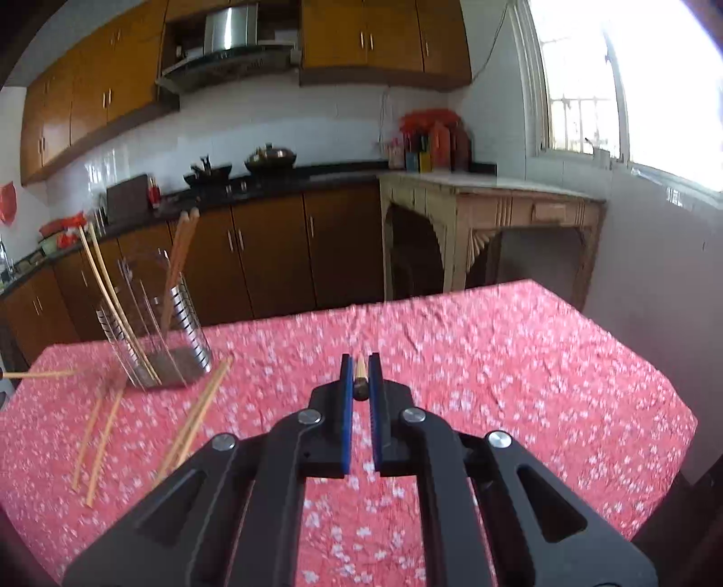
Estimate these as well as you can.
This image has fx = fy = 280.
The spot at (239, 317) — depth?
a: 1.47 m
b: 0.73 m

a

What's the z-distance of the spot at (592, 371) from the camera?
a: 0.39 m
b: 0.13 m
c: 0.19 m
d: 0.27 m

d

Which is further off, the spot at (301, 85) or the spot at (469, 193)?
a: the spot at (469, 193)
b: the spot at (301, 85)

b

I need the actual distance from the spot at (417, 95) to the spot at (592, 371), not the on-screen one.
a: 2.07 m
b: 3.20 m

a

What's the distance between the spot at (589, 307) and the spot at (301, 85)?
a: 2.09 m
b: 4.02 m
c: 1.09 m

a

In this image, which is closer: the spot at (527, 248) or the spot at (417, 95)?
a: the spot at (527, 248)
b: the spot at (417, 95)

a

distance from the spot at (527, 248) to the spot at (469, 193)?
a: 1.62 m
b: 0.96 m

b

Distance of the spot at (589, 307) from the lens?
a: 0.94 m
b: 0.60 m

a

